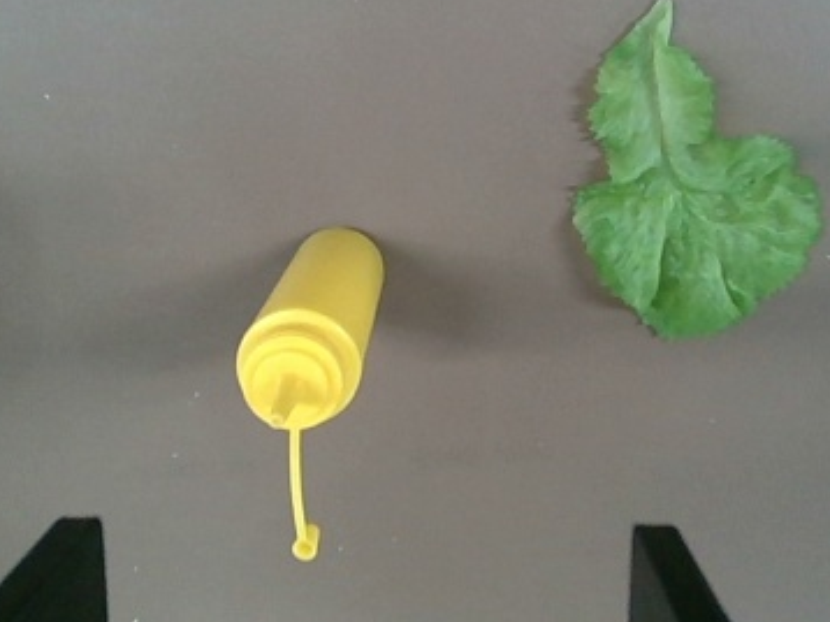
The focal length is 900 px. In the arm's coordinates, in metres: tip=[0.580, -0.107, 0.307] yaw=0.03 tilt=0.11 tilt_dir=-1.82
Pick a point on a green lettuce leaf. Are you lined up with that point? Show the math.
Green lettuce leaf: at (703, 219)
Going straight down, the gripper lands at: (425, 202)
Offset right in the picture ≈ 0.142 m
Offset up in the picture ≈ -0.007 m
Picture right, in the arm's axes = (cos(yaw), sin(yaw)) = (cos(0.03), sin(0.03)) = (1.000, 0.030)
Picture up, in the arm's axes = (-sin(yaw), cos(yaw)) = (-0.030, 1.000)
Move = offset right × picture right + offset up × picture up = 0.142 × (1.000, 0.030) + (-0.007) × (-0.030, 1.000) = (0.142, -0.003) m
Goal = tip + move = (0.580, -0.107) + (0.142, -0.003) = (0.722, -0.110) m
Length of the move = √(0.142² + (-0.003)²) = 0.142 m
Lined up (within 0.02 m)? 0.142 ≥ 0.02, so no
